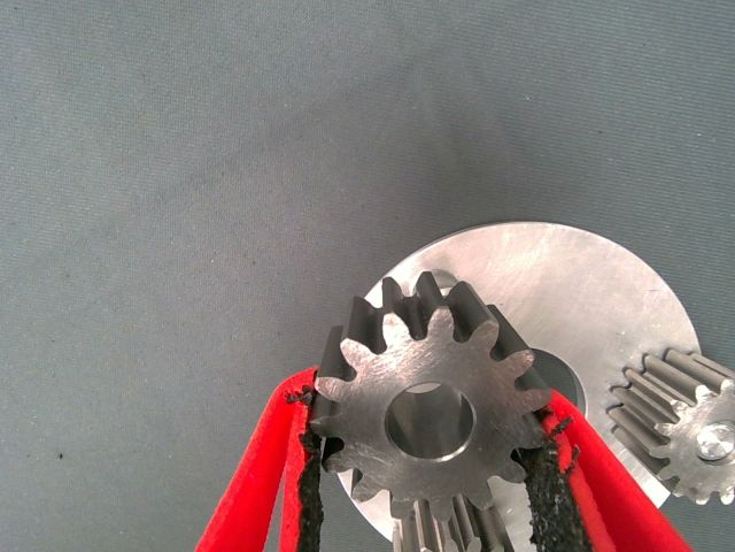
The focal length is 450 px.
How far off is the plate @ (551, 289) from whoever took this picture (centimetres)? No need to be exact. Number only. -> 15
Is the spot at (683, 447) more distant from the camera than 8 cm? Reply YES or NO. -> YES
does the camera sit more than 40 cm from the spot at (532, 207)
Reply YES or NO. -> NO
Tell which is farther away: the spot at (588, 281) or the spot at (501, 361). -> spot at (588, 281)
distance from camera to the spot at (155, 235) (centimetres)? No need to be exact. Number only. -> 15
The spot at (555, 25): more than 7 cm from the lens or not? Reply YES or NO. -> YES
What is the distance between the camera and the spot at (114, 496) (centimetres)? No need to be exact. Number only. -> 17
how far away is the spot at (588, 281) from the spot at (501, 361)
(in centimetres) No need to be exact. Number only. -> 9
